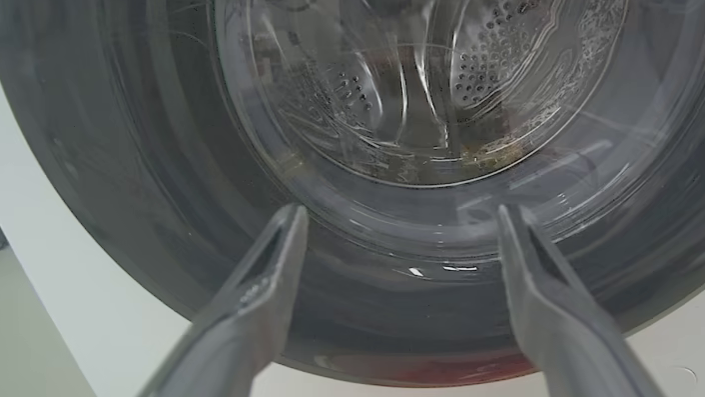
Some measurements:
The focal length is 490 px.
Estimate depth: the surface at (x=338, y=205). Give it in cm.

34.4 centimetres

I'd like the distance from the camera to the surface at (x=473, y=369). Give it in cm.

36.3 centimetres

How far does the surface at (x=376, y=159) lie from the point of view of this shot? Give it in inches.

13.8 inches

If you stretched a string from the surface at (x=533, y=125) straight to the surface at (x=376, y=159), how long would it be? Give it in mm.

120 millimetres

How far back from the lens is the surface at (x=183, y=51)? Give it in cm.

26.7 centimetres

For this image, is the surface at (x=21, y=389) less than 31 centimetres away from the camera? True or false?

False

